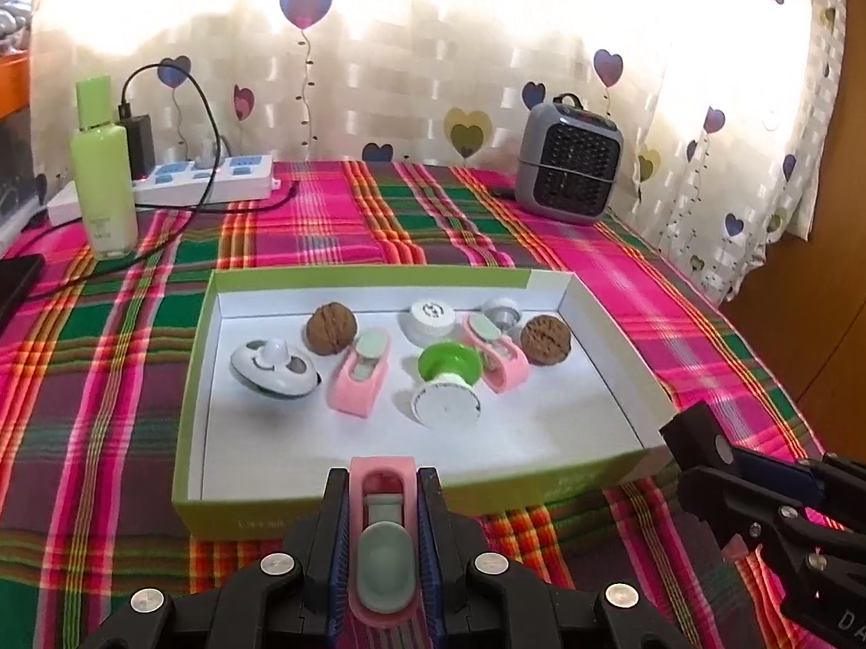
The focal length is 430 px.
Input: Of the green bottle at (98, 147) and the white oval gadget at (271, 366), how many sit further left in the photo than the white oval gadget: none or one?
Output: one
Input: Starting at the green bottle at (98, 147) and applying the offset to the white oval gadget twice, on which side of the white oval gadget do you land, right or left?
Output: right
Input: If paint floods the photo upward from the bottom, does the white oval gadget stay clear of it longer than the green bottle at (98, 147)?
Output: no
